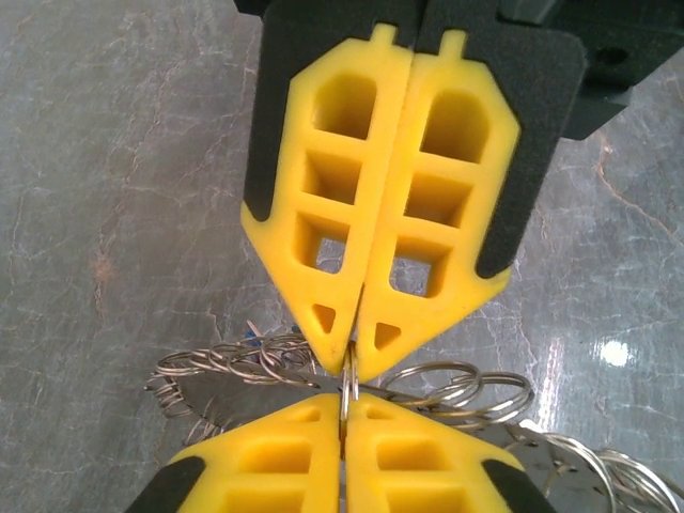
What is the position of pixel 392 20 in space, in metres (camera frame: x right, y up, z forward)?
(0.009, 0.039, 0.068)

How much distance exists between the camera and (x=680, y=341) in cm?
24.1

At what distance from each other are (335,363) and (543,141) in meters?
0.06

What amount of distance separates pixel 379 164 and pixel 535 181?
0.03 metres

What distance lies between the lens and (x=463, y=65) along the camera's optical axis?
68 mm

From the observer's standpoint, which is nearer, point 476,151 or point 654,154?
point 476,151

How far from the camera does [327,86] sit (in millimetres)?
74

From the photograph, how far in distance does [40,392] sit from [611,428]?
0.30m

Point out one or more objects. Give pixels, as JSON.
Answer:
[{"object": "keyring", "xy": [348, 379]}]

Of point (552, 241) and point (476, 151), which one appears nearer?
point (476, 151)

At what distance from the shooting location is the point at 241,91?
12.98 inches

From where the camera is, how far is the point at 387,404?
3.28 inches

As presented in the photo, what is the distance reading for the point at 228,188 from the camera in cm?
28.2

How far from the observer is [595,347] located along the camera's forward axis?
23.7 centimetres

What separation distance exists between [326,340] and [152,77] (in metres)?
0.33

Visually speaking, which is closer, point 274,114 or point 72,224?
point 274,114

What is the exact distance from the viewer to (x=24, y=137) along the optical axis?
0.978 ft

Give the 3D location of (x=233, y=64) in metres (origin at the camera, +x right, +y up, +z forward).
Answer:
(-0.085, 0.159, 0.345)
